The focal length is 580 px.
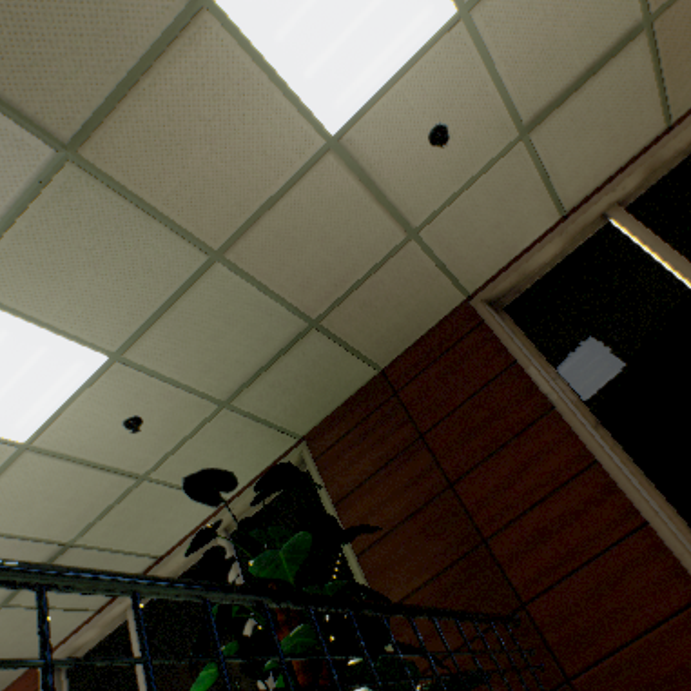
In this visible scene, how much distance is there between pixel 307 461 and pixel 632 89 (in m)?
3.89

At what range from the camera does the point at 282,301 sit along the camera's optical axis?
4243 mm

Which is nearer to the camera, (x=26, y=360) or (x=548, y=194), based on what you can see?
(x=26, y=360)

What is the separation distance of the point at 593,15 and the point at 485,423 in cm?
278

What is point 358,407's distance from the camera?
205 inches

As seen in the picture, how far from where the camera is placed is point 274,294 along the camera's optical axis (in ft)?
13.7

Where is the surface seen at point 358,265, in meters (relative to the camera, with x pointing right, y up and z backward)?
(0.10, 0.57, -4.27)

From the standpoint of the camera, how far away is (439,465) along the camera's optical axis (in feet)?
14.7

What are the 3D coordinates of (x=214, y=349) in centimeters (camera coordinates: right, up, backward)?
(-94, -4, -429)

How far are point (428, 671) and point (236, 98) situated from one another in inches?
150

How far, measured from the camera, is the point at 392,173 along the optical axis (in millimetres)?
3852

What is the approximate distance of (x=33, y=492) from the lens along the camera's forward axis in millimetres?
4568

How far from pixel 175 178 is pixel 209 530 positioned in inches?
86.4

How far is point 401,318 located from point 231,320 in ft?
4.71

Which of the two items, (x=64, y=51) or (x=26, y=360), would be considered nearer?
(x=64, y=51)

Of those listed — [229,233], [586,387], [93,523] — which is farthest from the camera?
[93,523]

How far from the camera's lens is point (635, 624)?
3288 millimetres

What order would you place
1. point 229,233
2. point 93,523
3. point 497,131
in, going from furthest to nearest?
point 93,523
point 497,131
point 229,233

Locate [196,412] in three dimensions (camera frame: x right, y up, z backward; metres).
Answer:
(-1.17, -0.55, -4.66)

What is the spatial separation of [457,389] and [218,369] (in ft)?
6.22

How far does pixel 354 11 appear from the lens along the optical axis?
3.11 metres

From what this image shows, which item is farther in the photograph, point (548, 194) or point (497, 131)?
point (548, 194)

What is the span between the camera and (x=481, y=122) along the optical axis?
3.85 meters
